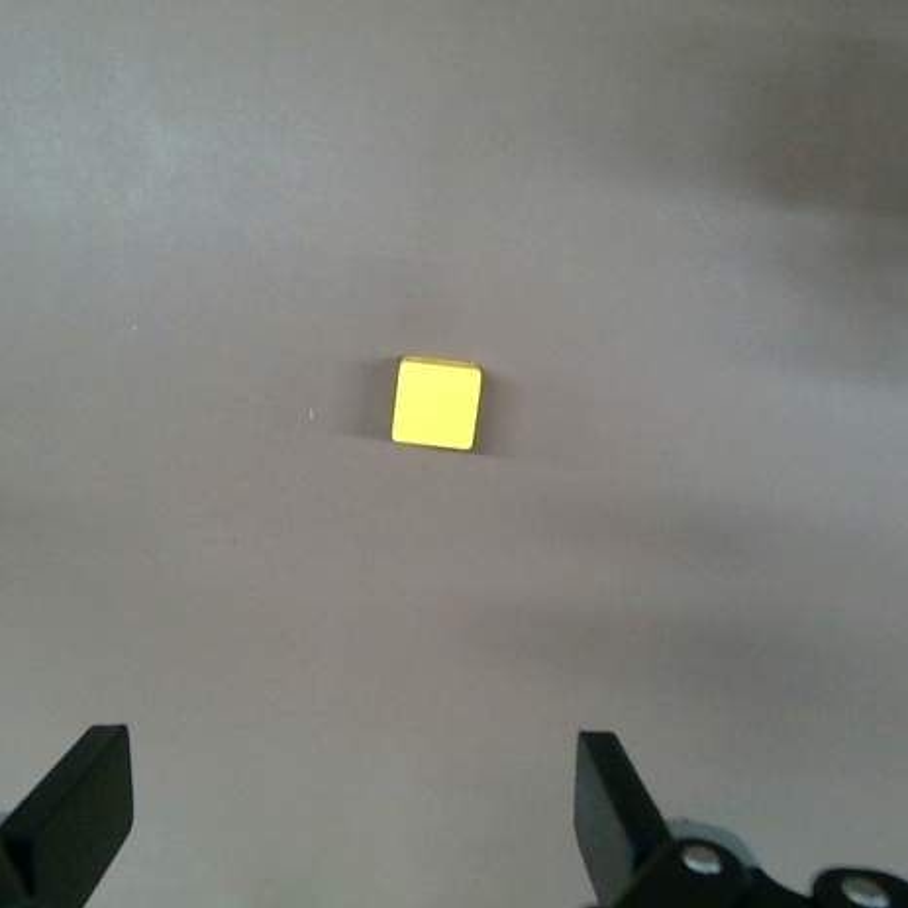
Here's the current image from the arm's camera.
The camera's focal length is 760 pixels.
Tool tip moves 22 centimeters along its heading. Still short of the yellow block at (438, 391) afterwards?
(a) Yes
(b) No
(a) Yes
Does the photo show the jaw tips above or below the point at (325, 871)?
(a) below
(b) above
(b) above
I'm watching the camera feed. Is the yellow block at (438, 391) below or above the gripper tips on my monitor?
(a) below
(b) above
(b) above
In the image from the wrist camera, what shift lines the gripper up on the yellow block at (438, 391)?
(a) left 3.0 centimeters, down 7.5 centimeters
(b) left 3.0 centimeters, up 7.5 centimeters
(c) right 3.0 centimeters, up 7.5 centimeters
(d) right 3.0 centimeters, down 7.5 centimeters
(c) right 3.0 centimeters, up 7.5 centimeters
